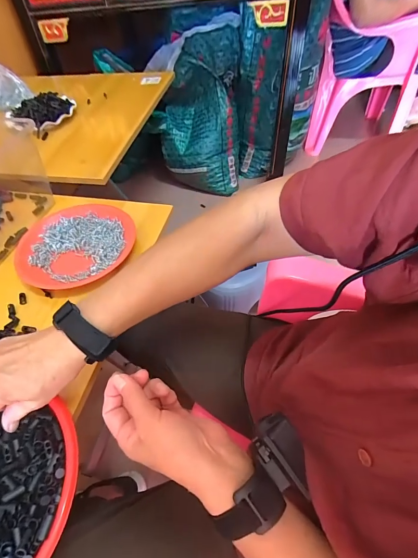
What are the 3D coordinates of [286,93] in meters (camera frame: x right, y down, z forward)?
(0.286, -0.690, 1.260)

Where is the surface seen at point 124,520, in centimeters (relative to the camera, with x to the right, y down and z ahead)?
(-9.8, 28.0, 31.9)

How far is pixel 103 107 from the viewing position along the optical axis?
1076 mm

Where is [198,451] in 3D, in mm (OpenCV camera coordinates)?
(-9, 134, 222)

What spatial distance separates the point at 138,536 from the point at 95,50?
4.976ft

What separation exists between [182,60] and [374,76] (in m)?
0.783

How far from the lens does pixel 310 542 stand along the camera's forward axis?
21.6 centimetres

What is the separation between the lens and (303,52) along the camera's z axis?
1.134 m

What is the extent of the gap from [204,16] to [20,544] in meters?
1.427

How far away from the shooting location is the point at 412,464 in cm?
20.7

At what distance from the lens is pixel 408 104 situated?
4.908 feet

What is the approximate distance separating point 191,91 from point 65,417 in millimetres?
1376

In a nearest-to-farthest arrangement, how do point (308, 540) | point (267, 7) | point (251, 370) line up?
1. point (308, 540)
2. point (251, 370)
3. point (267, 7)

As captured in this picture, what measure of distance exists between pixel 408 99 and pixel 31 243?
163.8 centimetres

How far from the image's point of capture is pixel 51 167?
3.829 feet

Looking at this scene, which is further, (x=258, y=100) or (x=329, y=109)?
(x=329, y=109)

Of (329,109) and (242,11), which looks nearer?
(242,11)

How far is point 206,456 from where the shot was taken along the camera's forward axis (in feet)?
0.731

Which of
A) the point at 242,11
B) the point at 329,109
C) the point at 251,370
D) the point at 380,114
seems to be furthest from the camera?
the point at 380,114

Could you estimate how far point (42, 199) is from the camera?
2.001 feet

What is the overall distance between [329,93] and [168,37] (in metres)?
0.707

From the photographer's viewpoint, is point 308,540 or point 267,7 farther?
point 267,7

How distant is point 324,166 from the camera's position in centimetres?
25.8
